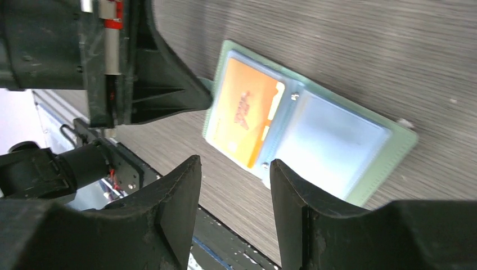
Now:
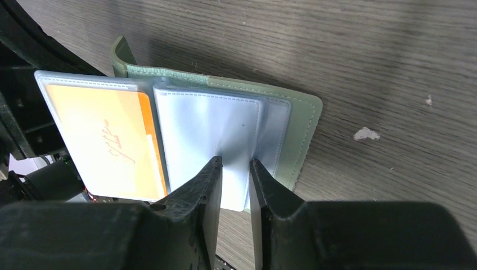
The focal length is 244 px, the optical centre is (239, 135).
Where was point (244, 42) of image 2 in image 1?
[315, 50]
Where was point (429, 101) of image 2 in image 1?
[454, 101]
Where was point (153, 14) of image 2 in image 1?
[235, 22]
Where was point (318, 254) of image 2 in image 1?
on the gripper
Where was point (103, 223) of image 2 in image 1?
on the gripper
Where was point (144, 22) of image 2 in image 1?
[224, 27]
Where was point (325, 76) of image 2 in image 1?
[378, 80]
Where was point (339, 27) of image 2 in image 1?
[394, 46]
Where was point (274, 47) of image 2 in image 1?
[339, 56]
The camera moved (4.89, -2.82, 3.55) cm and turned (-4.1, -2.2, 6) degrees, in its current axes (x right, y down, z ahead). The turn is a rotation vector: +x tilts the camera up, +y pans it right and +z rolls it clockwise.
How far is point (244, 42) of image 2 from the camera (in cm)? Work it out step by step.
Same point in image 1: (315, 50)
Lens distortion: small
Corrected for the turn = (315, 50) rotated by (4.1, 2.2, -6) degrees = (317, 20)
Disparity in x = 317 − 244 = 73 px
Pixels from centre = 317 − 239 = 78 px
Depth = (focal length × move right − pixels from centre × move ahead) / disparity = (244 × 4.89 − 78 × 3.55) / 73 = (1193.16 − 276.9) / 73 = 916.26 / 73 = 12.6 cm
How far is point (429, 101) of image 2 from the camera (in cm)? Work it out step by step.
Same point in image 1: (454, 101)
Lens distortion: small
Corrected for the turn = (454, 101) rotated by (4.1, 2.2, -6) degrees = (469, 57)
Disparity in y = 57 − 101 = -44 px
Pixels from centre = 57 − 135 = -78 px
Depth = (focal length × move down − pixels from centre × move ahead) / disparity = (244 × (-2.82) − (-78) × 3.55) / (-44) = (-688.08 − (-276.9)) / (-44) = -411.18 / (-44) = 9.3 cm
